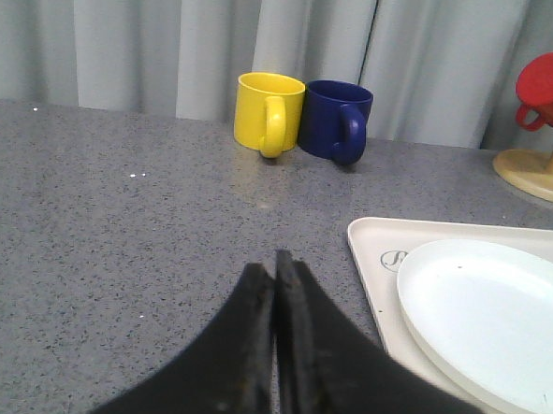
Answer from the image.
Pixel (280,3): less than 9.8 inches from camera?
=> Nope.
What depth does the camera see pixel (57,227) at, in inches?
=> Around 16 inches.
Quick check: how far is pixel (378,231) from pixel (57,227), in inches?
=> Around 12 inches.
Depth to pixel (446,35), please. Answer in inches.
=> Around 24 inches.
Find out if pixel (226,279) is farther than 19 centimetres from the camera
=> Yep.
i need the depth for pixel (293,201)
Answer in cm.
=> Around 50 centimetres.
